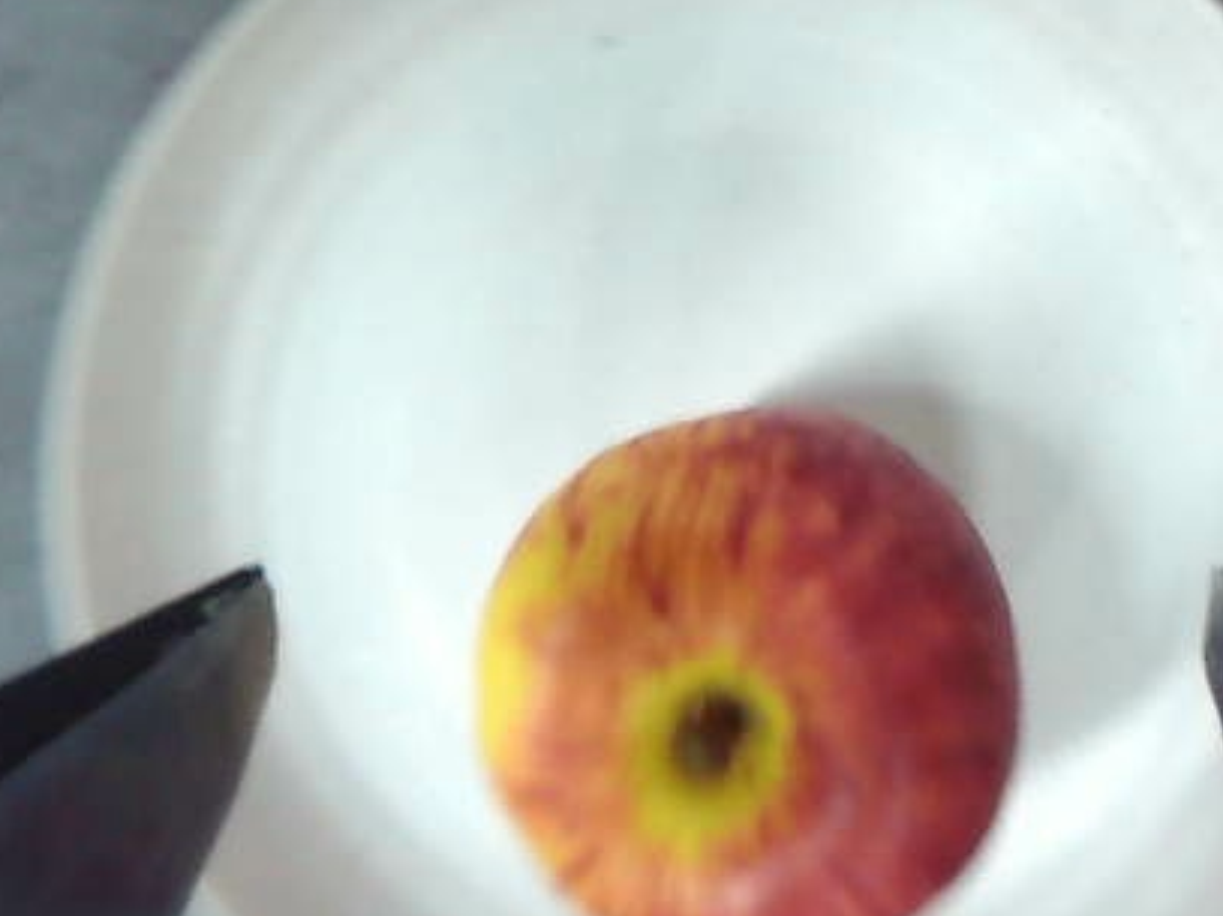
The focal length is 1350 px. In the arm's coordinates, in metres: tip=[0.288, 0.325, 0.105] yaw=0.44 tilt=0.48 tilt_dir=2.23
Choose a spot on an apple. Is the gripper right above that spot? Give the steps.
Apple: pixel (752, 680)
Where the gripper would land: (791, 587)
Offset right in the image ≈ -0.005 m
Offset up in the image ≈ -0.011 m
Image right, in the arm's axes = (cos(yaw), sin(yaw)) = (cos(0.44), sin(0.44)) = (0.905, 0.426)
Image up, in the arm's axes = (-sin(yaw), cos(yaw)) = (-0.426, 0.905)
Move = offset right * image right + offset up * image up = -0.005 * (0.905, 0.426) + (-0.011) * (-0.426, 0.905) = (0.000, -0.012) m
New position = tip + move = (0.288, 0.325) + (0.000, -0.012) = (0.288, 0.313) m
Distance to move = sqrt(0.000^2 + (-0.012)^2) = 0.012 m
Lined up (within 0.02 m)? 0.012 < 0.02, so yes
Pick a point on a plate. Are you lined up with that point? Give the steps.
Plate: pixel (686, 79)
Where the gripper would land: (791, 587)
Offset right in the image ≈ -0.023 m
Offset up in the image ≈ 0.076 m
Image right, in the arm's axes = (cos(yaw), sin(yaw)) = (cos(0.44), sin(0.44)) = (0.905, 0.426)
Image up, in the arm's axes = (-sin(yaw), cos(yaw)) = (-0.426, 0.905)
Move = offset right * image right + offset up * image up = -0.023 * (0.905, 0.426) + 0.076 * (-0.426, 0.905) = (-0.053, 0.059) m
New position = tip + move = (0.288, 0.325) + (-0.053, 0.059) = (0.235, 0.384) m
Distance to move = sqrt((-0.053)^2 + 0.059^2) = 0.079 m
Lined up (within 0.02 m)? 0.079 >= 0.02, so no
